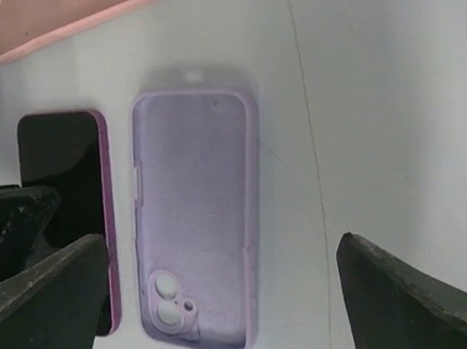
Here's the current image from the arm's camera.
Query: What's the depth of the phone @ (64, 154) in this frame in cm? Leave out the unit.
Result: 31.0
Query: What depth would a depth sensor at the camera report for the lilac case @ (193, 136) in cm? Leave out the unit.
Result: 27.2
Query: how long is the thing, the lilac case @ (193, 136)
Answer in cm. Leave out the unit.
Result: 15.2
